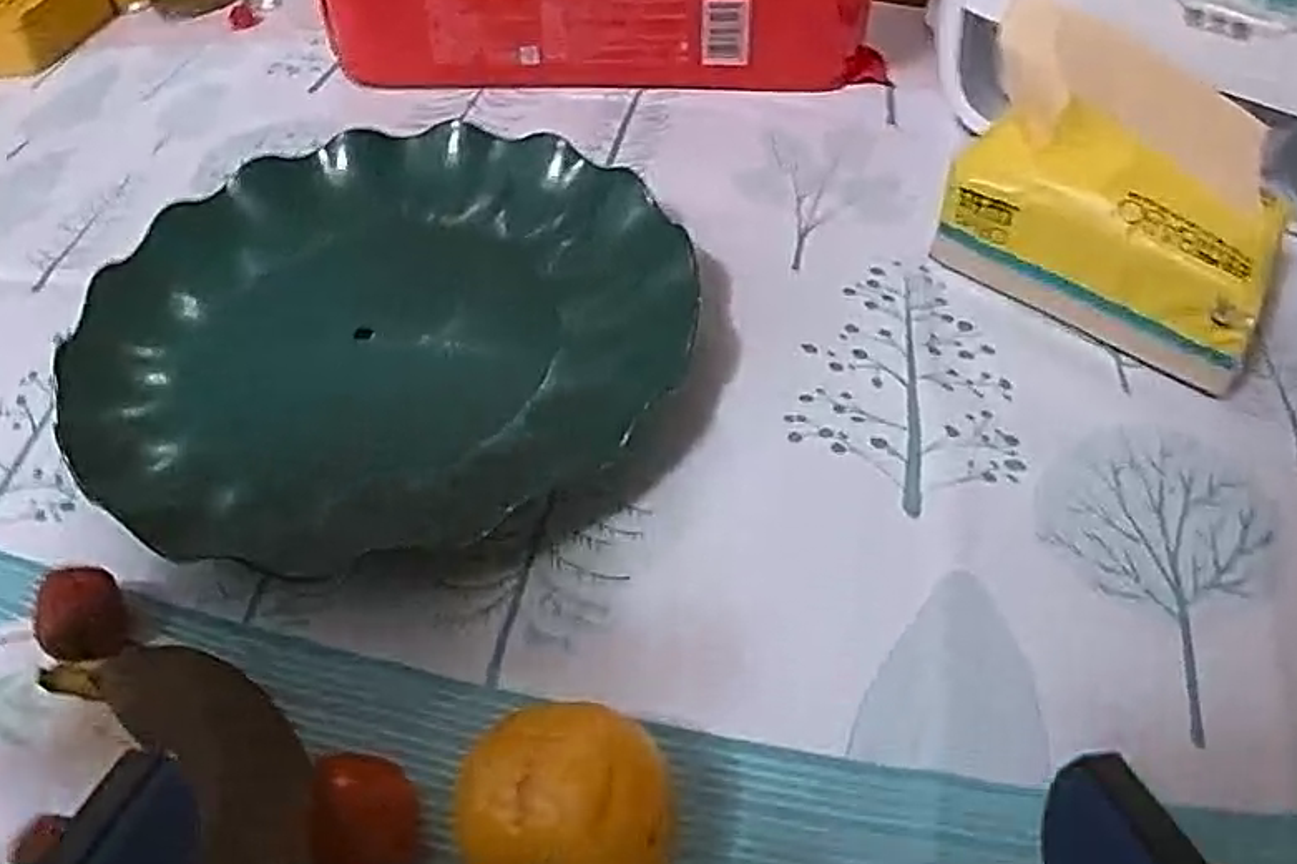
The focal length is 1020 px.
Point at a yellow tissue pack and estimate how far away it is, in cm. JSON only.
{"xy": [1111, 201], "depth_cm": 34.0}
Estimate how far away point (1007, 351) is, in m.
0.366
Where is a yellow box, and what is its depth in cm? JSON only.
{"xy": [22, 22], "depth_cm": 55.4}
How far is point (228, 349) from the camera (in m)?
0.369
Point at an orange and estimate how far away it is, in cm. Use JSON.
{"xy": [567, 786], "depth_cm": 20.8}
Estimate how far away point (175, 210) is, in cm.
39.7
